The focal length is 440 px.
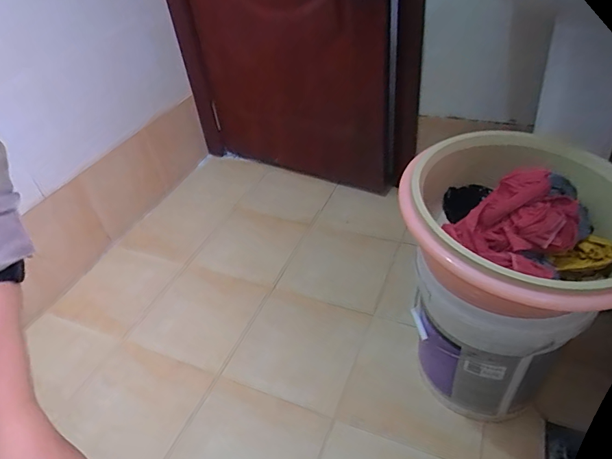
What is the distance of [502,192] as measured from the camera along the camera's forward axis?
72.6 centimetres

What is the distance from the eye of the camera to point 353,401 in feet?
3.278

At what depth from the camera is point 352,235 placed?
56.47 inches

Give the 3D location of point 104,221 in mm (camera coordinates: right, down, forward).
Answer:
(-676, -26, 1470)

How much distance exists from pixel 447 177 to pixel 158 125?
111.3 centimetres

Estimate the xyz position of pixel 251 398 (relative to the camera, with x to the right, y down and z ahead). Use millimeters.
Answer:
(-130, 400, 1038)

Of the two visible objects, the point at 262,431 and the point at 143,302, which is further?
the point at 143,302

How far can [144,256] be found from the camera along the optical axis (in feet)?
4.717

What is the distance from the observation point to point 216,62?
1.591m

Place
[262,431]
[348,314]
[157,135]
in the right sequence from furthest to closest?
[157,135]
[348,314]
[262,431]

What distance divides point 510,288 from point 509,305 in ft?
0.143

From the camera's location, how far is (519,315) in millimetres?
668

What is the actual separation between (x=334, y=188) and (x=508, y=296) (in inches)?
40.13

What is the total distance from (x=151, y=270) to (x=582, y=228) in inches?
45.94

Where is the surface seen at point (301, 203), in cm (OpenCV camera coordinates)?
(-1.8, -9.5, 161.4)

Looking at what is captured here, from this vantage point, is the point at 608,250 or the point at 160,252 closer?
the point at 608,250

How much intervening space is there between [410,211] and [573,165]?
37.5 centimetres

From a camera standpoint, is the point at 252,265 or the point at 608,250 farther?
the point at 252,265

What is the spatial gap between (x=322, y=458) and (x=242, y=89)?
1252 millimetres

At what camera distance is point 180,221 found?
1567 millimetres

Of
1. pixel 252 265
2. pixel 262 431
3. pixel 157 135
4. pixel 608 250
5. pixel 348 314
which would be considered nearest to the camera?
pixel 608 250

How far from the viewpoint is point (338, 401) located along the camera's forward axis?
1.007m

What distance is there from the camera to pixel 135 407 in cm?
111.9
